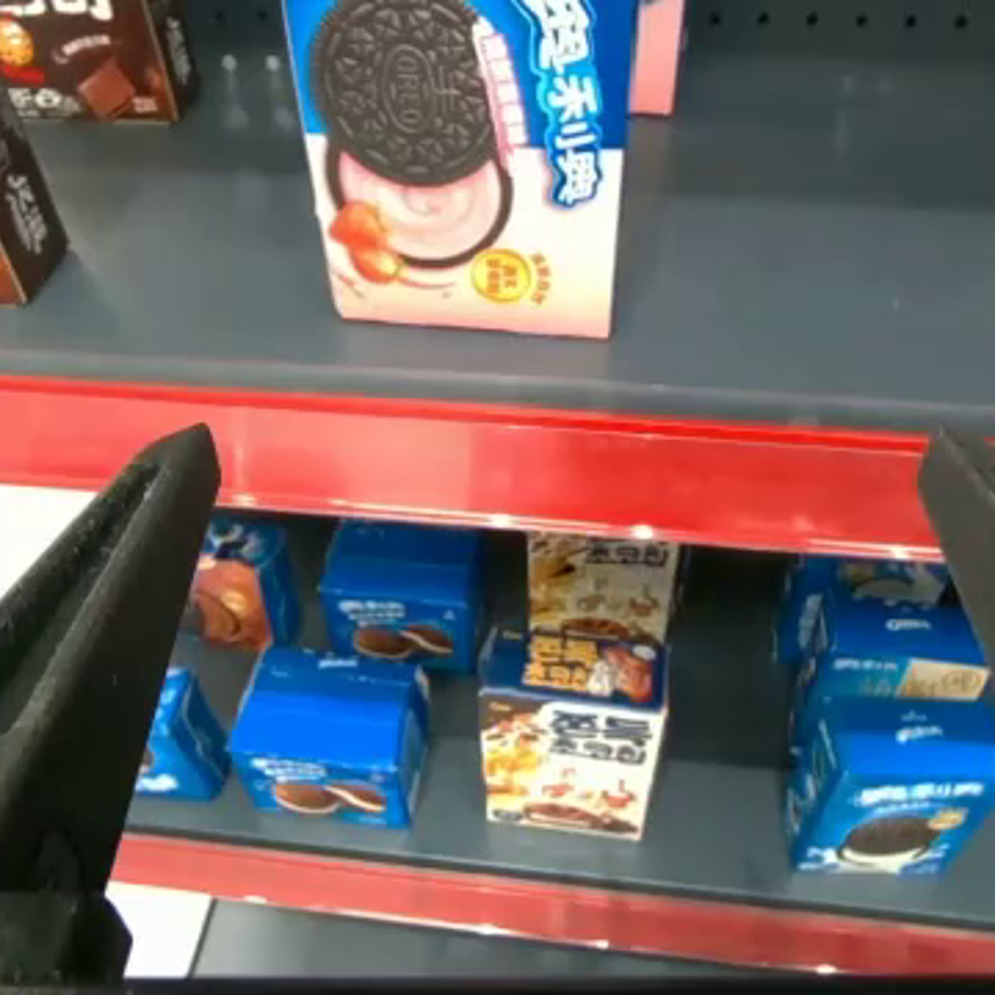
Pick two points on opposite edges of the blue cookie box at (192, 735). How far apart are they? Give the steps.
Actual size ~ 7.4 cm
Opposite edges: (178, 796), (203, 694)
Size in the image = sqrt((203 - 178)**2 + (796 - 694)**2) = 105 px
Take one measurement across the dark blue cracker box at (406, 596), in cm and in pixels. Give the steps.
Actual size ~ 11.2 cm
Opposite edges: (321, 590), (475, 601)
Size in the image = sqrt((475 - 321)**2 + (601 - 590)**2) = 154 px
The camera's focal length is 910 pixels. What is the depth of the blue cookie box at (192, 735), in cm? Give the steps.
Depth = focal length * actual size / size in the image = 910 * 7.4 / 105 = 64.1 cm
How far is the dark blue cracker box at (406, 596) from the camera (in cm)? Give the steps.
Depth = focal length * actual size / size in the image = 910 * 11.2 / 154 = 66.2 cm
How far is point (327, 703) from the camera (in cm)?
58.2
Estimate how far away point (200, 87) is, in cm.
45.9
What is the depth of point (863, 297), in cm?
32.3
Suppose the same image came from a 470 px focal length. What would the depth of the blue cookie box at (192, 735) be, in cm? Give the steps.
Depth = focal length * actual size / size in the image = 470 * 7.4 / 105 = 33.1 cm
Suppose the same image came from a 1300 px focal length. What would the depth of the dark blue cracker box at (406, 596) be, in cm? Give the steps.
Depth = focal length * actual size / size in the image = 1300 * 11.2 / 154 = 94.5 cm
